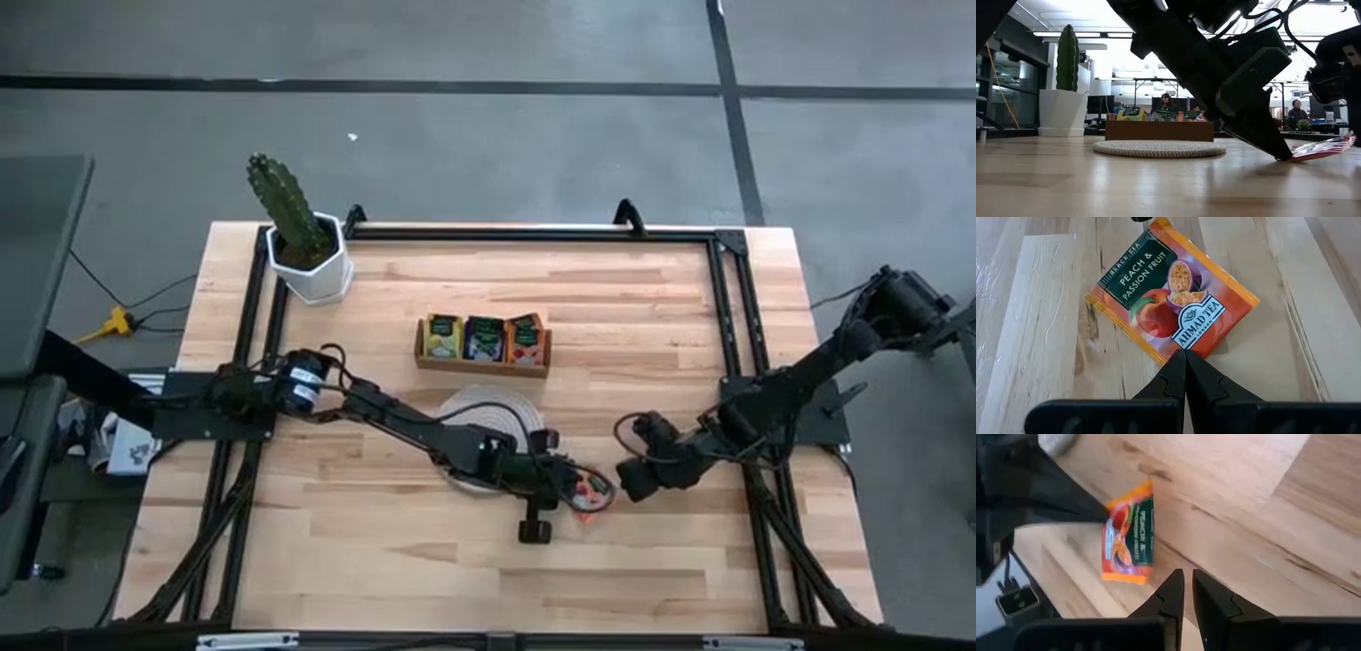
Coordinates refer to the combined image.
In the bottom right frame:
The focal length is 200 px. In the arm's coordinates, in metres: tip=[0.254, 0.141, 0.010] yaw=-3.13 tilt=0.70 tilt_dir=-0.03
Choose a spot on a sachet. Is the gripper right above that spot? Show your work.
Sachet: at (1128, 539)
Spot straight below the gripper: (1205, 565)
Offset right in the picture ≈ -0.058 m
Offset up in the picture ≈ 0.008 m
Picture right, in the arm's axes = (cos(yaw), sin(yaw)) = (cos(-3.13), sin(-3.13)) = (-1.000, -0.012)
Picture up, in the arm's axes = (-sin(yaw), cos(yaw)) = (0.012, -1.000)
Move = offset right * picture right + offset up * picture up = -0.058 * (-1.000, -0.012) + 0.008 * (0.012, -1.000) = (0.058, -0.007) m
New position = tip + move = (0.254, 0.141) + (0.058, -0.007) = (0.312, 0.134) m
Distance to move = sqrt(0.058^2 + (-0.007)^2) = 0.058 m
Lined up (within 0.02 m)? 0.058 >= 0.02, so no
